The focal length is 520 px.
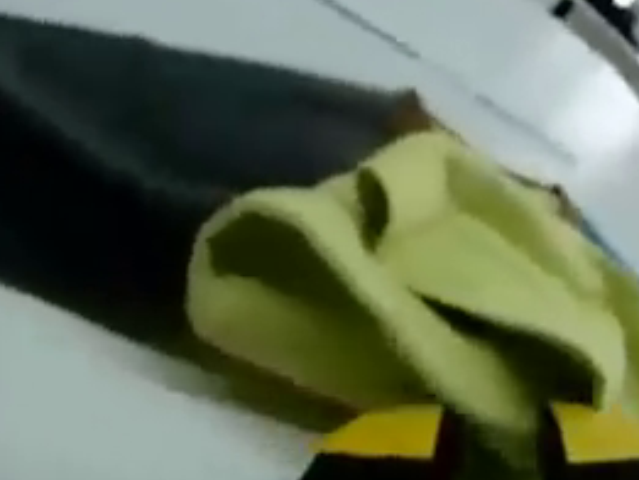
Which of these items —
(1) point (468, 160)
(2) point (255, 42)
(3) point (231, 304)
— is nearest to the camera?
(3) point (231, 304)

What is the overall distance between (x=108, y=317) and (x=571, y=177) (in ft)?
1.117

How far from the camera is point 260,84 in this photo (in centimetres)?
20.3

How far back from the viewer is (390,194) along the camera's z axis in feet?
0.484

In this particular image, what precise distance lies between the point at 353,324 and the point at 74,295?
69 mm

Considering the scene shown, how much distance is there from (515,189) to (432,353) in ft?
0.303

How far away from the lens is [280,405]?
0.129 meters

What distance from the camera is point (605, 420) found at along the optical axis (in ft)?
0.310

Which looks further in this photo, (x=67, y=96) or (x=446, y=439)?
(x=67, y=96)

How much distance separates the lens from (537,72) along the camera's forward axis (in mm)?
491

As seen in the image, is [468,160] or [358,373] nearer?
[358,373]

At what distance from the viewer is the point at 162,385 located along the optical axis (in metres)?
0.117

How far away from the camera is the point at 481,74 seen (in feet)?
1.247

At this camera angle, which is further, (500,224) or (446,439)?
(500,224)

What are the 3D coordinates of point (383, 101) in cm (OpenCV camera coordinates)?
(3.0, -6.7, 24.7)

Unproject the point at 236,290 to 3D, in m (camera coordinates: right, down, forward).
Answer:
(-0.020, 0.012, 0.121)

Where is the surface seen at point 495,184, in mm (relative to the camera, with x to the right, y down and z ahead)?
(62, -19, 175)

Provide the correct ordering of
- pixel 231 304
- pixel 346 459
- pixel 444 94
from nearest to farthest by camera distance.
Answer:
1. pixel 346 459
2. pixel 231 304
3. pixel 444 94

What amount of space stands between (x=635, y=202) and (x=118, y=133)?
442mm

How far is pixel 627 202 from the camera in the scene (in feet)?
1.312

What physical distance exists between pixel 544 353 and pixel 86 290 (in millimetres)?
115

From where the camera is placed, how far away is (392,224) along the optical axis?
145 millimetres
